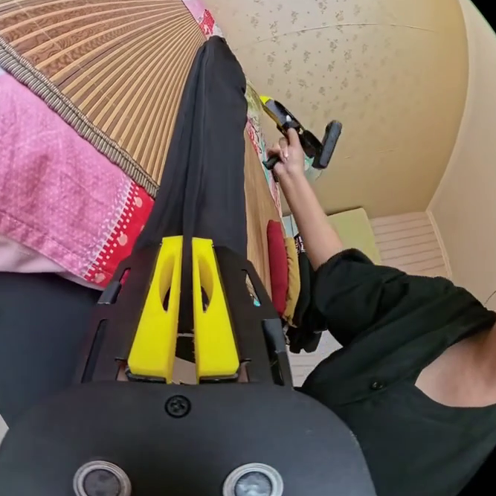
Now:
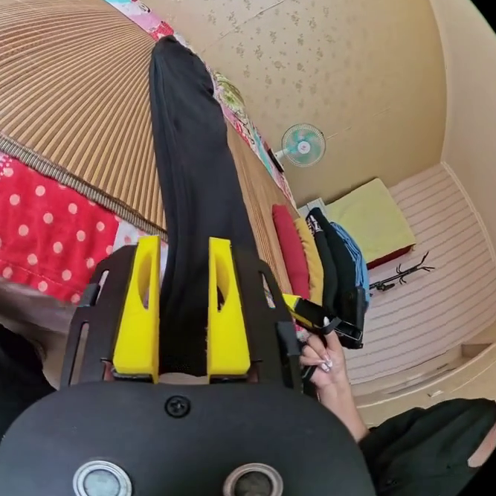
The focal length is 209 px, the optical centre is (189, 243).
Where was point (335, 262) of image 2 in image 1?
[310, 279]
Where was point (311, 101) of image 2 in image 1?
[321, 124]
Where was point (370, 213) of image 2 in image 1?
[348, 238]
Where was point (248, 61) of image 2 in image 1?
[274, 72]
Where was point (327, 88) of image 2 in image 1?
[340, 116]
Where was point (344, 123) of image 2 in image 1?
[346, 152]
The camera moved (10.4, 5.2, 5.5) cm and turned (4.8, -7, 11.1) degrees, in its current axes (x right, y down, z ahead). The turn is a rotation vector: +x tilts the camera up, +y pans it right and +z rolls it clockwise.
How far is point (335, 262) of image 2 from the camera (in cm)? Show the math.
In image 1: (310, 279)
Lens distortion: too large to triangulate
Estimated depth ≈ 67.5 cm
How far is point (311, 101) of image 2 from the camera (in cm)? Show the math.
In image 1: (321, 124)
Lens distortion: too large to triangulate
Estimated depth ≈ 147.2 cm
